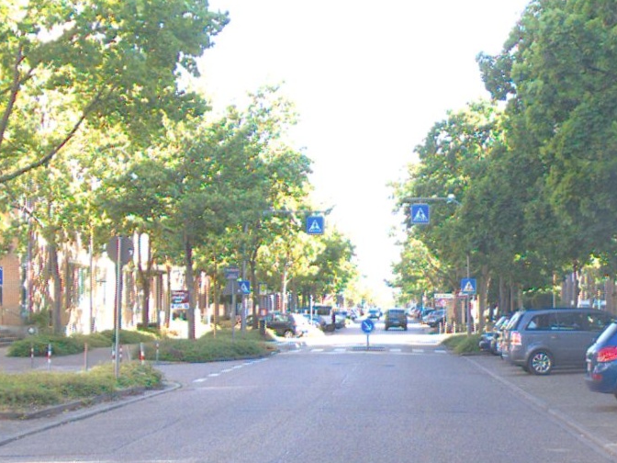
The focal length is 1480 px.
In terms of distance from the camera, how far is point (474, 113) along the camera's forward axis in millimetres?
78612

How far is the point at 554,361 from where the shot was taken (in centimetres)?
3719

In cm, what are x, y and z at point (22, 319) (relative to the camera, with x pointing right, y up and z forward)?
(-1293, -381, 6844)

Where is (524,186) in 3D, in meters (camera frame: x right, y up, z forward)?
(7.69, 1.55, 52.42)

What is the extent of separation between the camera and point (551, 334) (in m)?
37.1

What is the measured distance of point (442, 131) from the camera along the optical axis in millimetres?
79729

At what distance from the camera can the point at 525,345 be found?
122 ft

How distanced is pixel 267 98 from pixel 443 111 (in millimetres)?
9365

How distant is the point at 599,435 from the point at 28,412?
31.1ft

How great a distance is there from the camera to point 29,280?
70495mm

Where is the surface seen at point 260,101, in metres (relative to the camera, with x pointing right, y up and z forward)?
(-2.42, 6.27, 76.16)

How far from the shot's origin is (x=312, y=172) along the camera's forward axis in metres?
76.2

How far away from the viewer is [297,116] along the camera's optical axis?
75.4 metres

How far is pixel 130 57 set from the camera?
76.0ft
